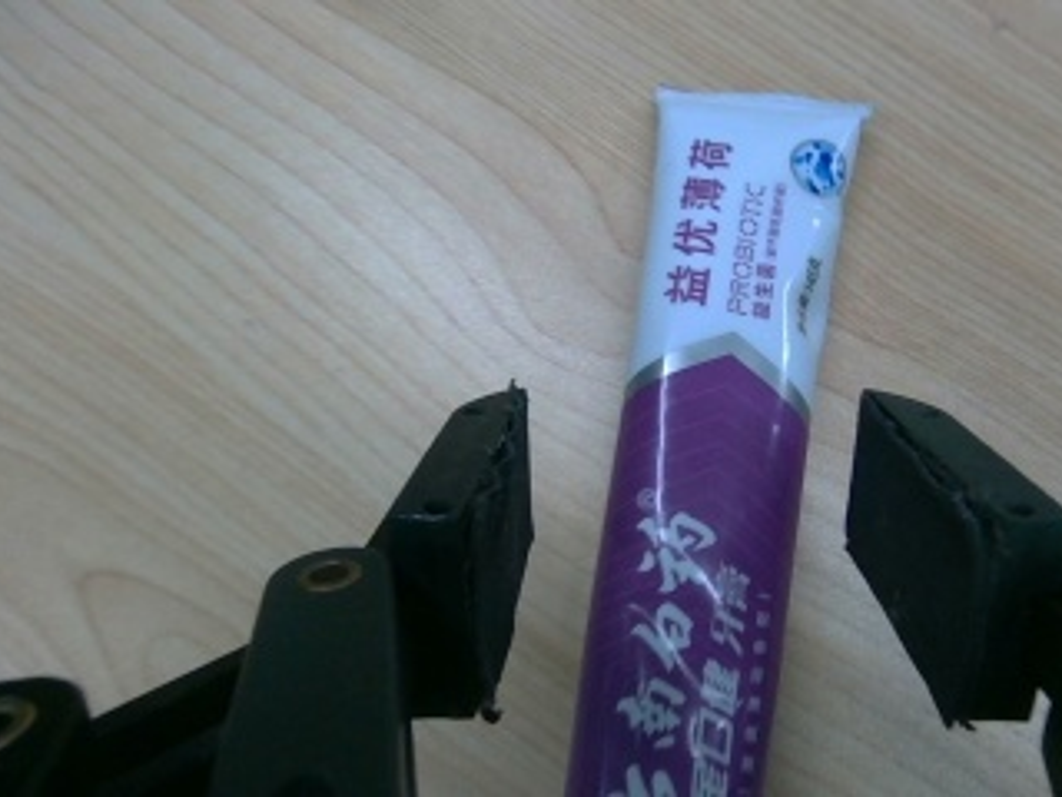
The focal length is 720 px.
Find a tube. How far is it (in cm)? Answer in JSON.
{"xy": [682, 659], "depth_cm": 11.6}
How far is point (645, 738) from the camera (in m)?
0.112
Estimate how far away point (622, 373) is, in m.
0.151
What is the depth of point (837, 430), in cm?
14.6
